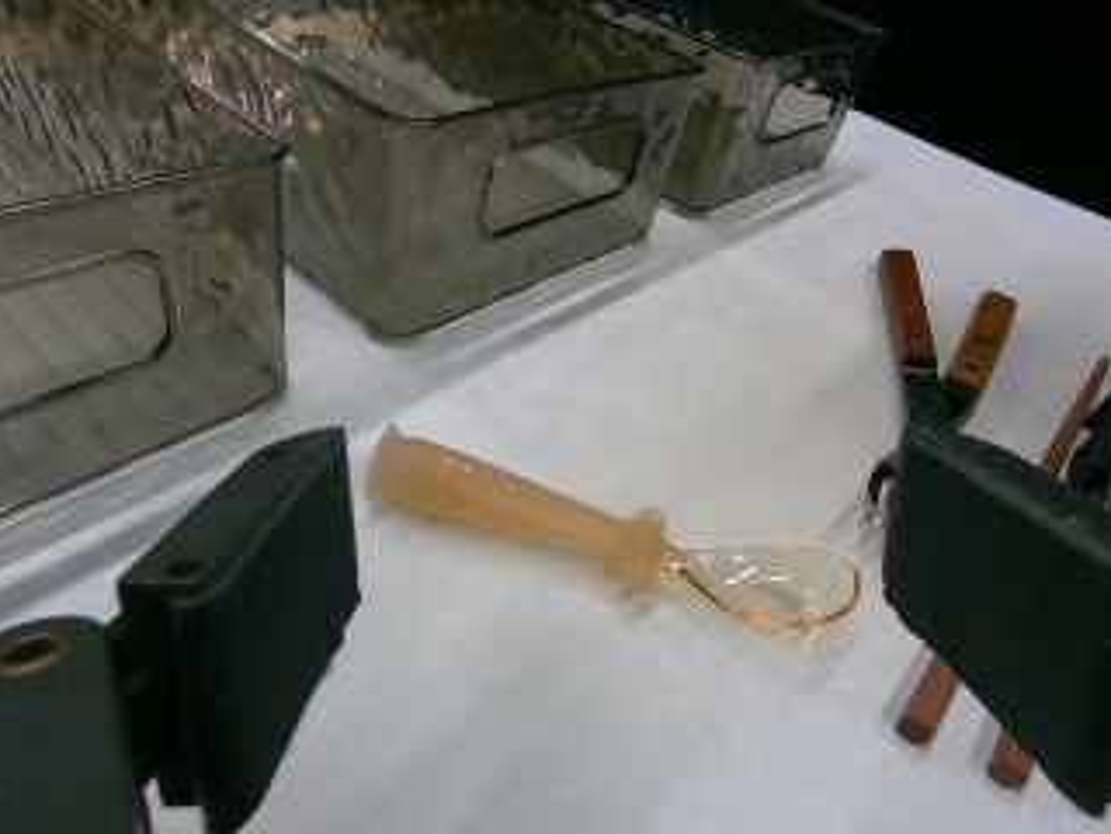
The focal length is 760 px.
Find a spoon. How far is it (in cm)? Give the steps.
Position in the image: (786, 585)
Edge pixels: (369, 467), (853, 606)
Apparent span = sqrt((853 - 369)^2 + (606 - 467)^2) = 504 px
Real span: about 13.5 cm
Distance = focal length * real span / apparent span = 760 * 13.5 / 504 = 20.4 cm
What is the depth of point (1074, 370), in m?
0.331
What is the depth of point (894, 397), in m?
0.286
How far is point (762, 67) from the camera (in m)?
0.323
